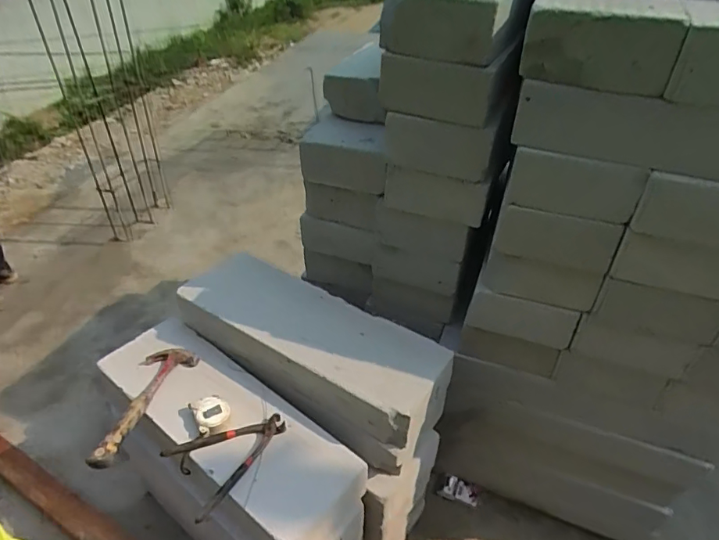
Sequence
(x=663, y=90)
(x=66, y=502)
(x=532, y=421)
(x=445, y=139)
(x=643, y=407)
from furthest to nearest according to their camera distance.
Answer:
(x=66, y=502)
(x=532, y=421)
(x=643, y=407)
(x=445, y=139)
(x=663, y=90)

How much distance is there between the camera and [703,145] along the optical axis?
2.293ft

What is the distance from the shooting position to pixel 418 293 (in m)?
1.192

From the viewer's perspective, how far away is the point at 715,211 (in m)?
0.745

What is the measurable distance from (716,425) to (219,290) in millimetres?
1071

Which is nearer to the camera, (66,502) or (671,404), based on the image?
(671,404)

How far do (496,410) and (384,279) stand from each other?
42.2 centimetres

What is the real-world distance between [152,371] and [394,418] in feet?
1.804

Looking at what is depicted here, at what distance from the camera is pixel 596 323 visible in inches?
37.16

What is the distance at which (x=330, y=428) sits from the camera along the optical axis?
1.009 m

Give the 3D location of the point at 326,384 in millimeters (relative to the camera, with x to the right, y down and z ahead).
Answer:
(-64, 221, 960)

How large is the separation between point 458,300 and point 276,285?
16.41 inches

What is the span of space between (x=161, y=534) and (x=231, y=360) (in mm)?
628

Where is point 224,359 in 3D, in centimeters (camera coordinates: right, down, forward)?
(-30.8, 20.5, 113.7)

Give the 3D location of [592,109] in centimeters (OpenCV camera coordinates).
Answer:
(34.4, -23.6, 73.5)

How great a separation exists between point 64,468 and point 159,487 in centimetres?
32.8

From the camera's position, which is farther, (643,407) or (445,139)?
(643,407)

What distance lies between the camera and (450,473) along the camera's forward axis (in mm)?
1413

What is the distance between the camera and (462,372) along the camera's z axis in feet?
3.838

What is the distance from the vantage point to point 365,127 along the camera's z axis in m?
1.140

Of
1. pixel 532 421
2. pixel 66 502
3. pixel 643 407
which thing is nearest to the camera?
pixel 643 407

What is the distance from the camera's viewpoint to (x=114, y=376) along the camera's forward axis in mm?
1093

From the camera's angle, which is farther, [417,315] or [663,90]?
[417,315]
